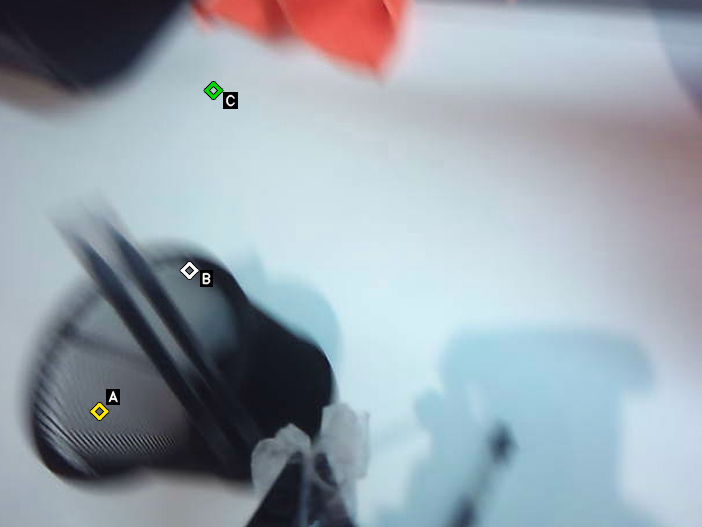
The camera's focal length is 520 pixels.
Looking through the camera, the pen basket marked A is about 192mm away.
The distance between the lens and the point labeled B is 200mm.
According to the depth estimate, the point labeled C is 404mm from the camera.
